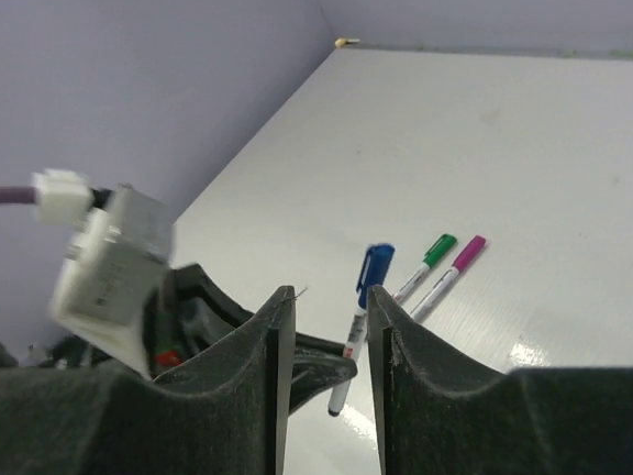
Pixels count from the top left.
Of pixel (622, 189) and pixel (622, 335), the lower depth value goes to pixel (622, 335).
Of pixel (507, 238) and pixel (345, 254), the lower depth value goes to pixel (507, 238).
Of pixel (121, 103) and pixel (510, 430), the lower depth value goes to pixel (510, 430).
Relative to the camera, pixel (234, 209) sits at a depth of 65 cm.
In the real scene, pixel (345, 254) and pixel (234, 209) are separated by 22 cm, point to point.
